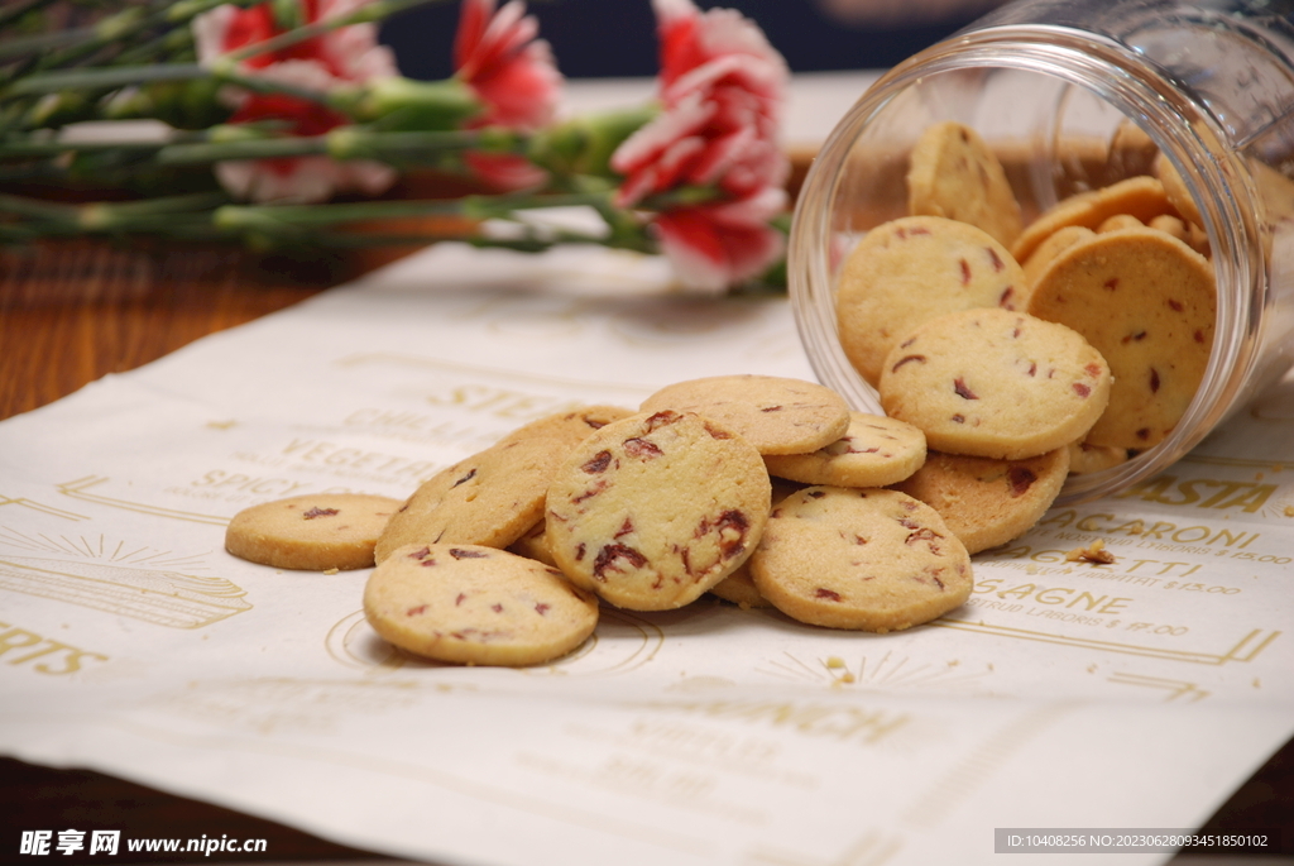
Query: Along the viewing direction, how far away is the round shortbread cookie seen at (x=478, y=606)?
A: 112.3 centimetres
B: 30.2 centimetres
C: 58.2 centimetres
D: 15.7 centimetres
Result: B
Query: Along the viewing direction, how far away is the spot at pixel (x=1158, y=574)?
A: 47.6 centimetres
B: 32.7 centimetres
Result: B
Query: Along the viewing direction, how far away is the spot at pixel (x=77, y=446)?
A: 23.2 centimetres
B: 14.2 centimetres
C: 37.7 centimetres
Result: C
